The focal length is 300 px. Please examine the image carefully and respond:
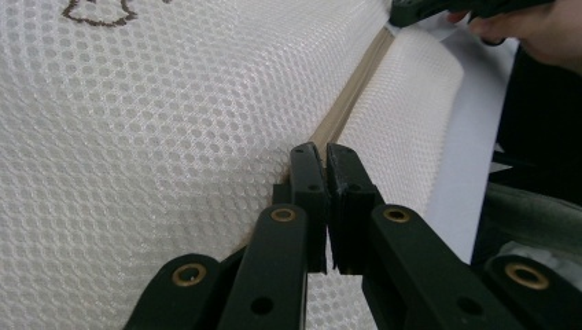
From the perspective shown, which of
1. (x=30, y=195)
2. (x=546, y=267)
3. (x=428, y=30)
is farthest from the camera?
(x=428, y=30)

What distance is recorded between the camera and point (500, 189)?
385 millimetres

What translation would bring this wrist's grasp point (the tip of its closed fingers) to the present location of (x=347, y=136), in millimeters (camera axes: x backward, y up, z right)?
(-55, 18, 22)

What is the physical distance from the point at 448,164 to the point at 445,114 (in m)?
0.038

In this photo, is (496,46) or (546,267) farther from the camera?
(496,46)

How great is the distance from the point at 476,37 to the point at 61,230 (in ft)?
1.226

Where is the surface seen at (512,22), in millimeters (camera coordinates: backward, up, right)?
(-227, 109, 170)

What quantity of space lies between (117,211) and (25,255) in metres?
0.024

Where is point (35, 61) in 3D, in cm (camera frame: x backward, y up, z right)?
(-10.2, 3.6, -8.8)

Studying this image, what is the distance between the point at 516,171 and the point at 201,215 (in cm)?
156.1

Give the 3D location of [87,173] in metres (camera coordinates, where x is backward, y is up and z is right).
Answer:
(-0.090, -0.003, -0.062)

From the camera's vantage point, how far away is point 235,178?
11.3 cm

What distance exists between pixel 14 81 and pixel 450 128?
0.264 meters

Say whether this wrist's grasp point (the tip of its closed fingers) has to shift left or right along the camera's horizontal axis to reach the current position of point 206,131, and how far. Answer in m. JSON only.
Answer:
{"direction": "left", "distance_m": 0.045}

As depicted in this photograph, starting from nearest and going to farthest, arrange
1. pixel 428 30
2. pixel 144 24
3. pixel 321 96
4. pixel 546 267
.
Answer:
pixel 546 267, pixel 144 24, pixel 321 96, pixel 428 30

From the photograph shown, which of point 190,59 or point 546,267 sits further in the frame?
point 190,59

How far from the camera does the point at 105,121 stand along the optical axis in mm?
104

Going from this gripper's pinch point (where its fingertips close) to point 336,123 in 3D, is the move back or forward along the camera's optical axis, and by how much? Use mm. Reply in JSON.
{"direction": "forward", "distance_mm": 56}

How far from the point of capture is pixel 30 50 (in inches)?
3.99

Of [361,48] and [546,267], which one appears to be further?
[361,48]

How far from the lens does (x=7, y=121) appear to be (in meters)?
0.085

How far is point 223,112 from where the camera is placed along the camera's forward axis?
5.03 inches

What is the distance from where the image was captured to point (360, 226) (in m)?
0.082

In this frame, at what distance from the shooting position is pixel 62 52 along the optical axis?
0.105m

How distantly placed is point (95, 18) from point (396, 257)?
0.132 meters

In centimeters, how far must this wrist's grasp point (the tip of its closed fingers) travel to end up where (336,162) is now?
1.5

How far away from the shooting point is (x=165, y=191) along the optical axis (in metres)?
0.101
